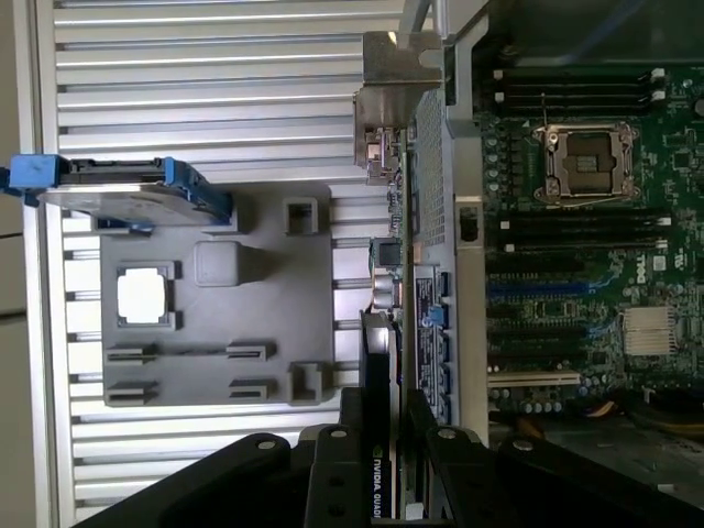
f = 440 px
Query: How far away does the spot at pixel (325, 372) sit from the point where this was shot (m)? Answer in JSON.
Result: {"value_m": 0.412}
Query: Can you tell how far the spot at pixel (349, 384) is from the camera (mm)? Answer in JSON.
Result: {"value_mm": 418}
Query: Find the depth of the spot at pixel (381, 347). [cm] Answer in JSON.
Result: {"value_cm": 15.6}
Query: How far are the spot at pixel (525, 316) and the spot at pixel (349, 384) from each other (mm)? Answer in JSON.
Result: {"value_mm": 177}
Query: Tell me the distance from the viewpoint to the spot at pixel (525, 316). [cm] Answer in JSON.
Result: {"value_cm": 40.0}
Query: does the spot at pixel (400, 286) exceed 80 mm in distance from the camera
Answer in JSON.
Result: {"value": true}
